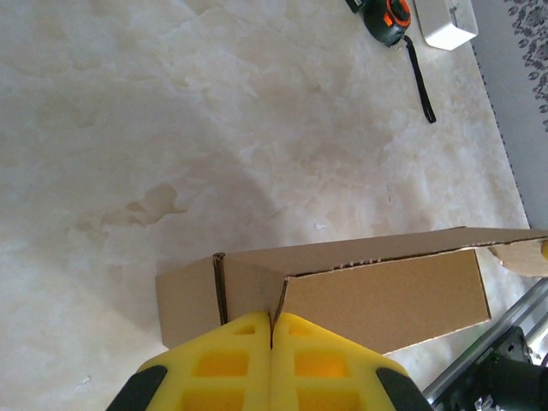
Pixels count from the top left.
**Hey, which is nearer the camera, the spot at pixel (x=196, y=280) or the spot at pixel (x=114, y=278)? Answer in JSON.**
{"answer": "spot at pixel (x=196, y=280)"}

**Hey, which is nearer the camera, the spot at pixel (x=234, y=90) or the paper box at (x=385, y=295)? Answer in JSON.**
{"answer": "paper box at (x=385, y=295)"}

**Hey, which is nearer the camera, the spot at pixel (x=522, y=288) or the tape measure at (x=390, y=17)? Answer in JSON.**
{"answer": "tape measure at (x=390, y=17)"}

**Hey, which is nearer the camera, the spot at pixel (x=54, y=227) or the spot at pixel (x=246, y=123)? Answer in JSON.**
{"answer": "spot at pixel (x=54, y=227)"}

